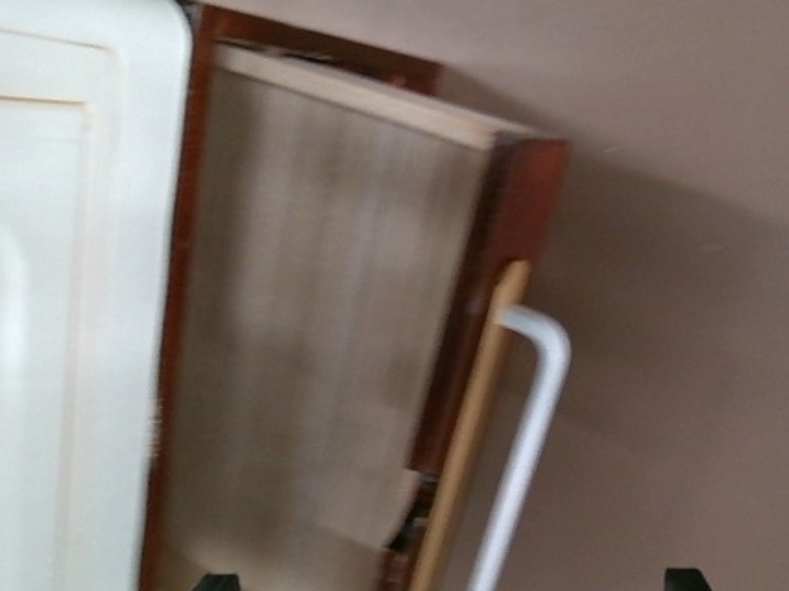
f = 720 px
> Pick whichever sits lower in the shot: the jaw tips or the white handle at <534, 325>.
the jaw tips
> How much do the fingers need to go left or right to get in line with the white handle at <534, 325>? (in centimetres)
right by 2.8
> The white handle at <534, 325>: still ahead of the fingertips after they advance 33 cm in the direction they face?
no
